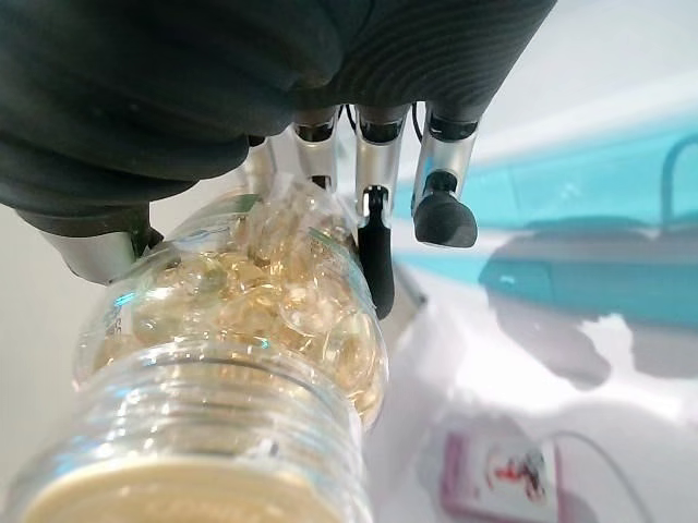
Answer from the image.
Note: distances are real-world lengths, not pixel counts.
I want to know how far the spot at pixel <624, 320> is from the spot at pixel <377, 436>.
Answer:
~11.0 in
I want to know how far the spot at pixel <622, 320> is from the spot at pixel <443, 260>.
Answer:
~6.0 in
I want to know how far the spot at pixel <522, 241> is from the spot at pixel <476, 203>.
Answer:
~1.8 in
Figure out whether the spot at pixel <522, 241> or the spot at pixel <377, 436> is nearer the camera.
Answer:
The spot at pixel <522, 241>, it seems.
distance camera the spot at pixel <476, 203>
Answer:
The camera is 10.7 in from the spot at pixel <476, 203>.
Camera-to-spot at pixel <622, 320> range?
Answer:
I'd say 9.8 in.
